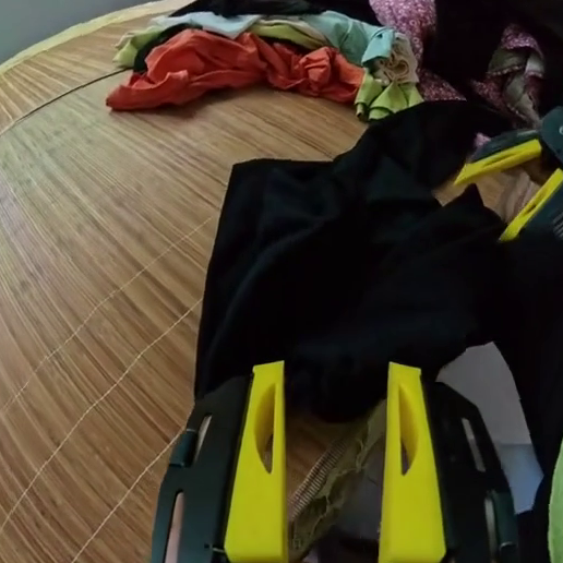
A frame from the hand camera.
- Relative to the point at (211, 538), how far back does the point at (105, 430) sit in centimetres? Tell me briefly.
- The point at (105, 430) sits 17 centimeters further back.
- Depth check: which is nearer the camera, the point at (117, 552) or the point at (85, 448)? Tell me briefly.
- The point at (117, 552) is closer.
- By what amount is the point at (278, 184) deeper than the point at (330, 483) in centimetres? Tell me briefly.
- Around 13 centimeters, I think.
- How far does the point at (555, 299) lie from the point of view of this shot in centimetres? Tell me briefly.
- 37 centimeters.
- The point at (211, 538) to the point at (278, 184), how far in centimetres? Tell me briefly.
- About 35 centimeters apart.
